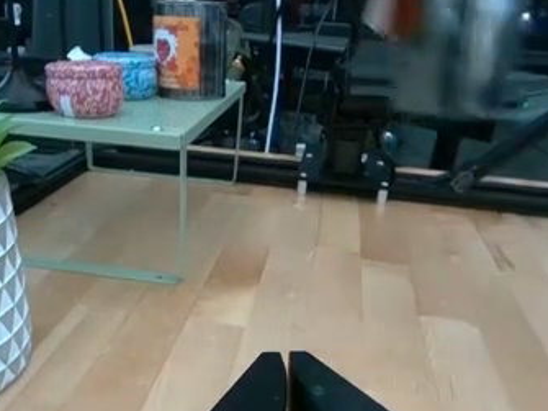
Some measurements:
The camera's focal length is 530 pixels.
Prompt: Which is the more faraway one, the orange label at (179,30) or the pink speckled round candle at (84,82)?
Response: the orange label

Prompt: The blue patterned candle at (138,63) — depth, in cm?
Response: approximately 51.1 cm

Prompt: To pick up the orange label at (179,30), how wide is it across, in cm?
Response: approximately 4.3 cm

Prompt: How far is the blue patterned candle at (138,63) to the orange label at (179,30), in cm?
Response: approximately 5.1 cm

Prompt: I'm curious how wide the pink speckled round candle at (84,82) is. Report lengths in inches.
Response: approximately 1.7 in

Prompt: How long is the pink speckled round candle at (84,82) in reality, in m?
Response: approximately 0.061 m

